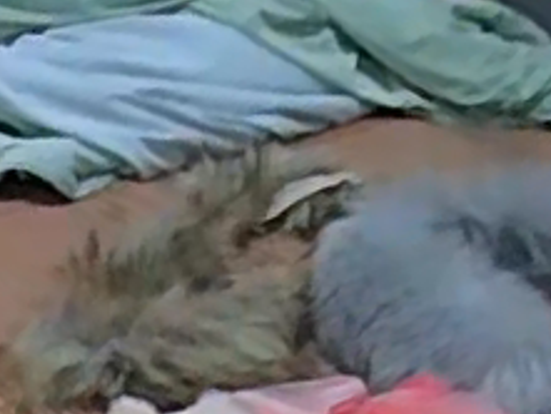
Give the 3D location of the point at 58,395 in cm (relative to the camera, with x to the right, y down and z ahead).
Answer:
(-12.7, 11.1, 87.4)

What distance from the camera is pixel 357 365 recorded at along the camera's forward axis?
914 mm

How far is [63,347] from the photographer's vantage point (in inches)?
35.22

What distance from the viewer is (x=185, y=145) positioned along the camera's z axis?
1268 mm

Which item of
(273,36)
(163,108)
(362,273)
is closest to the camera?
(362,273)

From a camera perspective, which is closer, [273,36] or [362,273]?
[362,273]

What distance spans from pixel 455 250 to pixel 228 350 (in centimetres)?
16.9

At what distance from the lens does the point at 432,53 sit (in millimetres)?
1527

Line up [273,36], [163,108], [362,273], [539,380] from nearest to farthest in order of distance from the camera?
[539,380] → [362,273] → [163,108] → [273,36]

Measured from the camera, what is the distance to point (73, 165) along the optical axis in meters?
1.214

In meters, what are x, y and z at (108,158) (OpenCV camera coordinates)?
(-0.141, -0.041, 1.258)

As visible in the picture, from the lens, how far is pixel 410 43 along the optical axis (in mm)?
1517

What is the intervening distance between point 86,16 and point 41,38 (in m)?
0.050

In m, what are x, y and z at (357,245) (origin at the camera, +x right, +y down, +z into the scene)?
(0.052, 0.025, 0.971)

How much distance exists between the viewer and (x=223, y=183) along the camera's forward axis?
42.83 inches

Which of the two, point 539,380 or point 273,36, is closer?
point 539,380

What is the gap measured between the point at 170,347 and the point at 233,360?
38mm

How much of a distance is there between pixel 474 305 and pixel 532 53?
2.294ft

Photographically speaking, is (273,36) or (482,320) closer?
(482,320)

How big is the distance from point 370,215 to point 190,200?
5.42 inches

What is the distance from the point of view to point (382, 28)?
1507 mm

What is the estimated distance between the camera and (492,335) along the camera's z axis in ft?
2.907

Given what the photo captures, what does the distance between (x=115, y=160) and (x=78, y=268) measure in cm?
34.7
